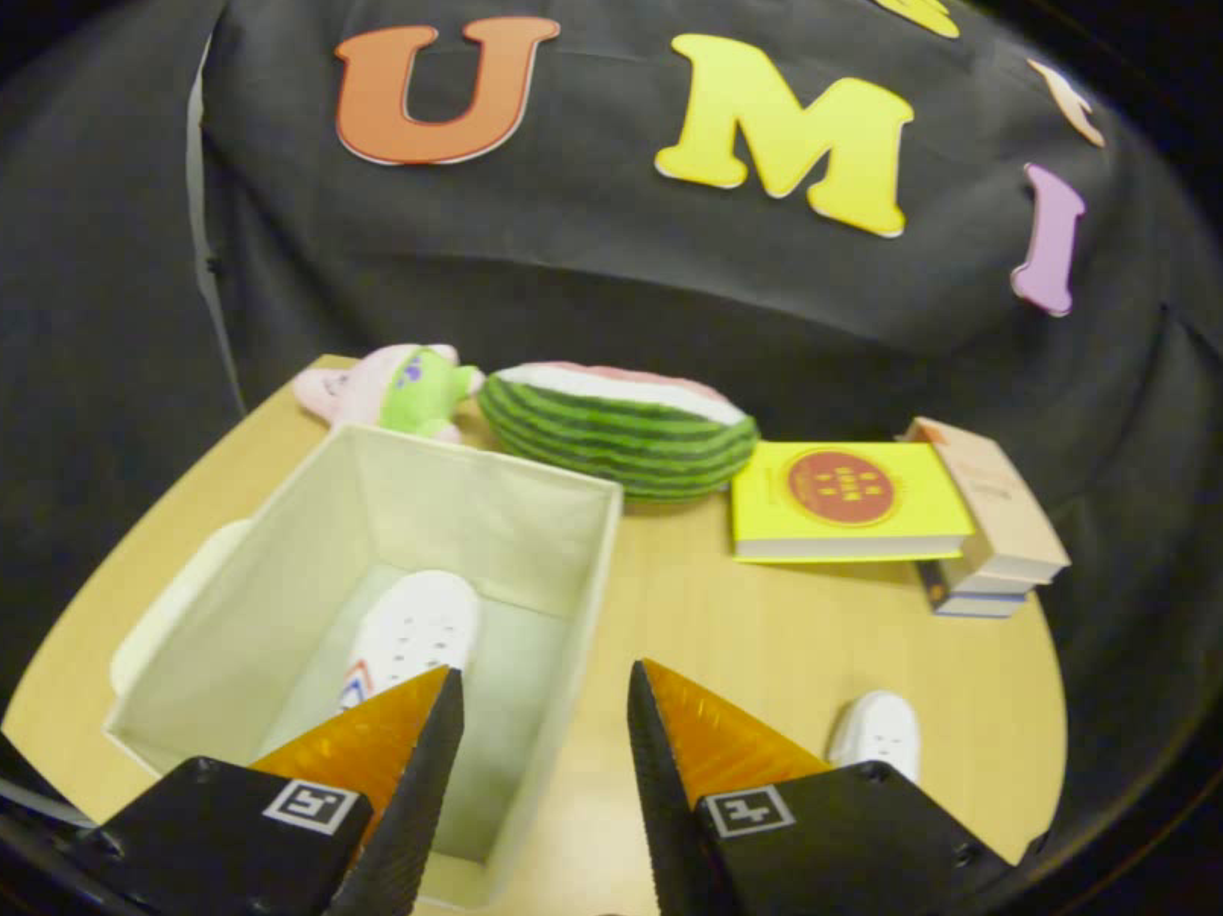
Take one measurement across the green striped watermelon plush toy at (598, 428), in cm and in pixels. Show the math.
Real size ≈ 28.1 cm
Edge pixels: (480, 408), (749, 455)
Size in pixels = √((749 − 480)² + (455 − 408)²) = 273 px
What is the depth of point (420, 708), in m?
0.11
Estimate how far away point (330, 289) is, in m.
0.70
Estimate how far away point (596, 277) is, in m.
0.62
